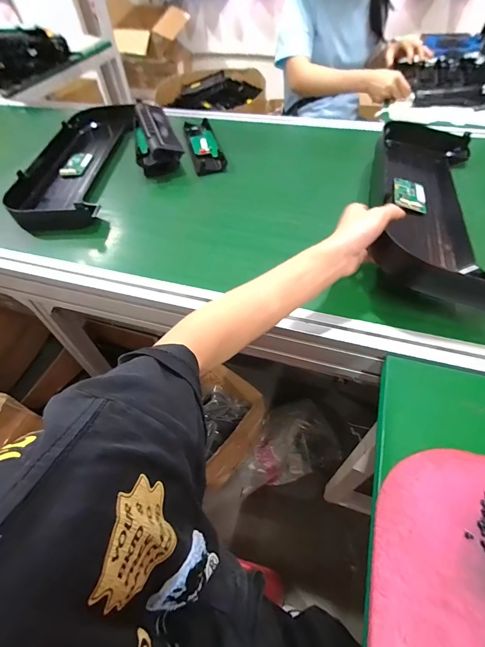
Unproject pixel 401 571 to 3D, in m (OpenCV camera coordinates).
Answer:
(0.130, 0.203, 0.261)

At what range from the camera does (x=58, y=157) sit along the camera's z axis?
753 mm

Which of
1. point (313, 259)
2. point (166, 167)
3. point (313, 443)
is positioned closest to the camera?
point (313, 259)

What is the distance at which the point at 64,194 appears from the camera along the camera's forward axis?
2.229ft

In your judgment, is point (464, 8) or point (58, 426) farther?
point (464, 8)

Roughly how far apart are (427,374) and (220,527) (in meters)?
0.912

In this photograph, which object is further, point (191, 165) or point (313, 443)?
point (313, 443)

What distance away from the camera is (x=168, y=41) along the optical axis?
2146 mm

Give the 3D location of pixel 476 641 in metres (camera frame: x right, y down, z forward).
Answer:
(0.172, 0.233, 0.235)

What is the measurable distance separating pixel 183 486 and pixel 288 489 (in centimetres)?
89.8

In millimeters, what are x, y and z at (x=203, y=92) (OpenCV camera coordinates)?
(-228, -1334, 1848)

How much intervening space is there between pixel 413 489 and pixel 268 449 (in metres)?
0.786

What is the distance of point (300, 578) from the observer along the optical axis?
36.39 inches

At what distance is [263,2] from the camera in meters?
1.984

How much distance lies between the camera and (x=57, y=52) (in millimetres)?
1210

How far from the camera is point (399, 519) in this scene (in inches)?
11.25

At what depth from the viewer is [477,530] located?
0.273m

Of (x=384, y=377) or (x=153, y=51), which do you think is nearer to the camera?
(x=384, y=377)

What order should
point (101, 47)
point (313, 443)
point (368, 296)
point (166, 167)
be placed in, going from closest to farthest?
point (368, 296), point (166, 167), point (313, 443), point (101, 47)

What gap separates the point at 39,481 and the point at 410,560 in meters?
0.291

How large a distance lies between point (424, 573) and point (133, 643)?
0.750ft

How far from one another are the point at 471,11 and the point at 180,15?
173.8 cm

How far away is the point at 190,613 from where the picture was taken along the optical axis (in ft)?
1.177
